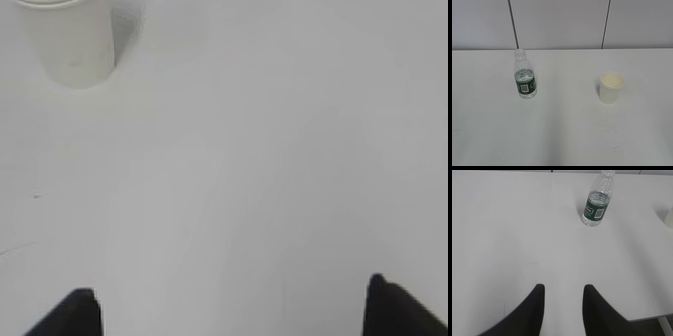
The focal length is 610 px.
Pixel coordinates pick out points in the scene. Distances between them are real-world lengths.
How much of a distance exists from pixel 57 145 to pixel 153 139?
0.066m

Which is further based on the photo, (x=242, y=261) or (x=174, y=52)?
(x=174, y=52)

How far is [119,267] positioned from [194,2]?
0.834 feet

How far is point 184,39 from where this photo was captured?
0.495m

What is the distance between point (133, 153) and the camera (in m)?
0.424

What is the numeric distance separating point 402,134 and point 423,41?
103 millimetres

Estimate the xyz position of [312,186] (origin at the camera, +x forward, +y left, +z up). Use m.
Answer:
(0.405, -0.059, -0.012)

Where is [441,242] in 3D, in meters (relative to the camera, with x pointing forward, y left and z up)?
(0.379, -0.136, -0.047)

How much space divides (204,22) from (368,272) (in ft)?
0.829

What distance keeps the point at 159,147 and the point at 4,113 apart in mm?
117

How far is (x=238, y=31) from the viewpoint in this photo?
50.1 cm

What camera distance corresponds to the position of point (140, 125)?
439mm

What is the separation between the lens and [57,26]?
410mm

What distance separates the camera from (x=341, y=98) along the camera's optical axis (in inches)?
17.87

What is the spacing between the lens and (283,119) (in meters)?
0.442

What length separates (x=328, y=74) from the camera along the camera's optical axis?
469mm

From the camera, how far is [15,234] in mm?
384

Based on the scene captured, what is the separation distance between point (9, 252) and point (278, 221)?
0.168 m

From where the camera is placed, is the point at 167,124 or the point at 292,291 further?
the point at 167,124

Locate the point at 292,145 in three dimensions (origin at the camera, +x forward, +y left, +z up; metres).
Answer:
(0.427, -0.048, 0.016)
